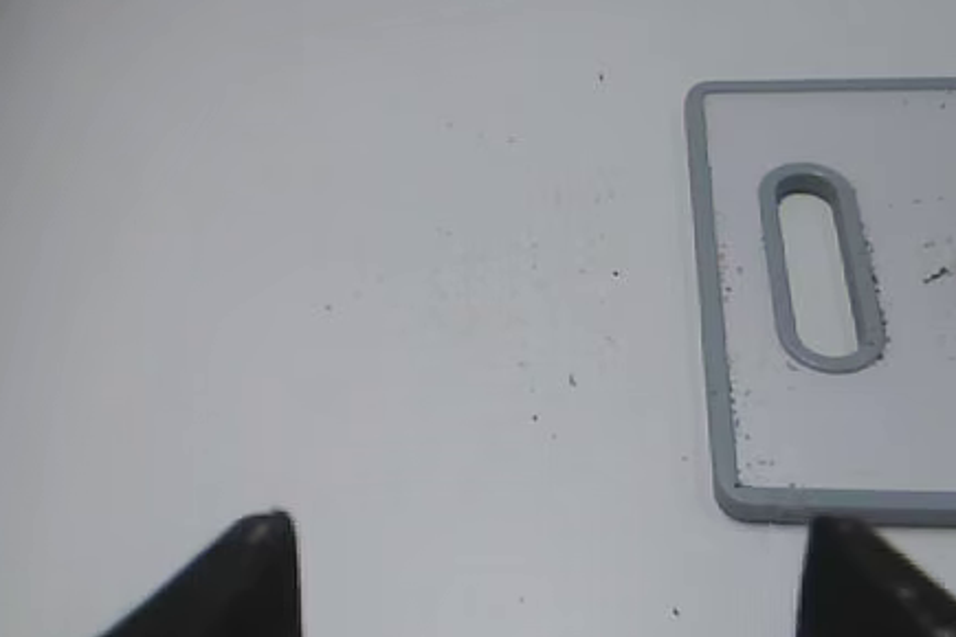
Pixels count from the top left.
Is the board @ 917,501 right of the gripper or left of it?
right
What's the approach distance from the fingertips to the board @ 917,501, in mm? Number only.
218
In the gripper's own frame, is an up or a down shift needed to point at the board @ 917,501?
down
